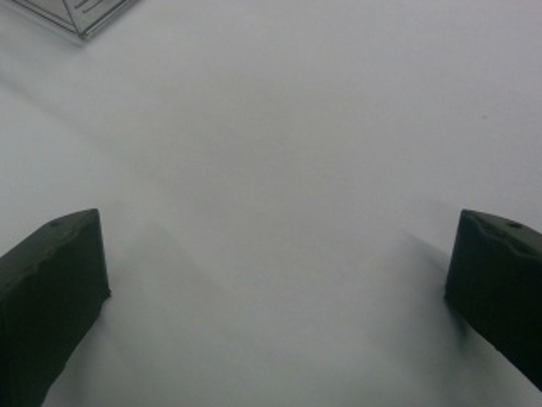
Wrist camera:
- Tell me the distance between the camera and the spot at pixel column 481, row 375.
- 8 centimeters
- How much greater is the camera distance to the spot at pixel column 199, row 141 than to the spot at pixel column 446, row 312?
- 2 centimeters
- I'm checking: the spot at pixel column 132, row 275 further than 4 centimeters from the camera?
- yep
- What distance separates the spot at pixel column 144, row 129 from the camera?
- 12 centimeters
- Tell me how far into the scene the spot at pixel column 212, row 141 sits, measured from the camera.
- 12 centimeters
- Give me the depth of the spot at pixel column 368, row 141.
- 12 centimeters
